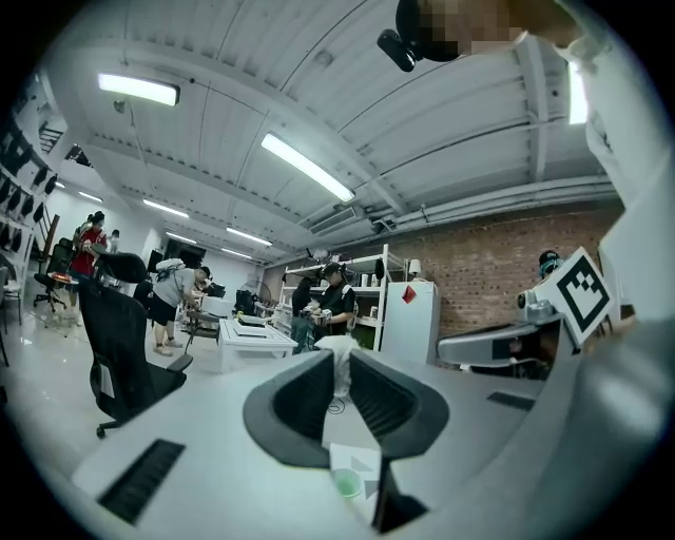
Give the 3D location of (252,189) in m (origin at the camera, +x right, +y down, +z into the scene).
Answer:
(-1.543, -1.491, 2.503)

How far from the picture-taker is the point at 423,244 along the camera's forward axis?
2.257 m

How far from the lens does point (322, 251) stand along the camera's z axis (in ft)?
10.241

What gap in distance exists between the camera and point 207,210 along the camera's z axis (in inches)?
128.25

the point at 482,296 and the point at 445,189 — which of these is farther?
the point at 445,189

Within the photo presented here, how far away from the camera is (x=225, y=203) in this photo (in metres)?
2.923

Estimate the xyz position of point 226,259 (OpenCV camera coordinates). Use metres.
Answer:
(-3.683, -0.371, 4.634)

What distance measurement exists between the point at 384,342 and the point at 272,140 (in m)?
2.392

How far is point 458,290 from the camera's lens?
1.733 metres

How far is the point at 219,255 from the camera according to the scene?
177.99 inches

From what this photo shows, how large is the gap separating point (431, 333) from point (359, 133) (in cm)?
223.8

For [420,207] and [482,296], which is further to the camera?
[420,207]

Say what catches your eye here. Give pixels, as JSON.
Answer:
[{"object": "small white crumpled wad", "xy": [339, 361]}]

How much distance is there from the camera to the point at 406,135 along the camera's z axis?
129.2 centimetres

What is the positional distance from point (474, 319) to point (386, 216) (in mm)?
1857

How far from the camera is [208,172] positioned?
2028 millimetres

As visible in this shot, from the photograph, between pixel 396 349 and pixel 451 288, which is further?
pixel 451 288

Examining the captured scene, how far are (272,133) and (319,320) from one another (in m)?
1.838
